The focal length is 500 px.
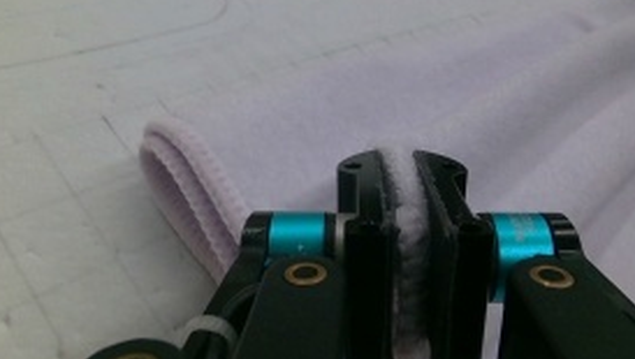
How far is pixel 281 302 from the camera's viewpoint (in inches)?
2.57

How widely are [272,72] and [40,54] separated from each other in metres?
0.079

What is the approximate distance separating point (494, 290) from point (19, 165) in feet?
0.420

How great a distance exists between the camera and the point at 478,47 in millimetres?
245

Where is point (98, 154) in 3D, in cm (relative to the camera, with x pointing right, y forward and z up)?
(-6.4, 15.2, 0.8)

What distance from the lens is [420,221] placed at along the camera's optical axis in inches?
3.61

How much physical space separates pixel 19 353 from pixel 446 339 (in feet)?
0.298

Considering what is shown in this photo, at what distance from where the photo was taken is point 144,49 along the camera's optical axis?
188 millimetres

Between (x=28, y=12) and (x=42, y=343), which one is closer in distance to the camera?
(x=42, y=343)

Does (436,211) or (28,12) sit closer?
(436,211)

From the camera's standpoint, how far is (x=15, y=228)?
130 mm

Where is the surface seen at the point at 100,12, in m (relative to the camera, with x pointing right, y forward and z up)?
(-0.082, 0.195, 0.064)

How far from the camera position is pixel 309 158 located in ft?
0.521

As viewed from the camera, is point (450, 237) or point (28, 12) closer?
point (450, 237)

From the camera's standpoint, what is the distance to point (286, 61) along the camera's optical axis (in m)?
0.208

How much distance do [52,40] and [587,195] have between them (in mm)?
205

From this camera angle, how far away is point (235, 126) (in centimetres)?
15.1

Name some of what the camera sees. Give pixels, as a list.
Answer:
- towel (506,103)
